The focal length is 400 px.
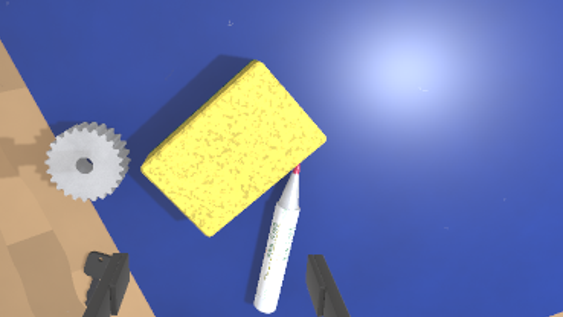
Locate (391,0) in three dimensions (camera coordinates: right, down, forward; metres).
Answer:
(0.076, -0.112, 0.291)

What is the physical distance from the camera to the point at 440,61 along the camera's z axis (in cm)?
31.0

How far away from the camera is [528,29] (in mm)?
313

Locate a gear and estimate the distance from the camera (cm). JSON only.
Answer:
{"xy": [80, 169], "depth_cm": 27.1}

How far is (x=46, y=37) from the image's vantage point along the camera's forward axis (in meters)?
0.259

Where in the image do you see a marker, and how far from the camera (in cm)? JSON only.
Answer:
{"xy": [278, 246], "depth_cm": 31.4}

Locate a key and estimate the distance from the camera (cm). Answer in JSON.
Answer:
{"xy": [95, 270], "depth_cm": 31.3}

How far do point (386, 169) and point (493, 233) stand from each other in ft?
0.360

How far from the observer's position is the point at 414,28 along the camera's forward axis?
29.9cm

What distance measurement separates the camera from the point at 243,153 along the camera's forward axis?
0.878 feet

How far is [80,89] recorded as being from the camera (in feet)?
0.894

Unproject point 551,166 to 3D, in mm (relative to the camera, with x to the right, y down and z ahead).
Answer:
(209, 6, 349)

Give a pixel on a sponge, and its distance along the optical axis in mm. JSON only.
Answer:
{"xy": [232, 148], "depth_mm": 266}

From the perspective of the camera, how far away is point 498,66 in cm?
31.8

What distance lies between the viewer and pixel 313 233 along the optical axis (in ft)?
1.101
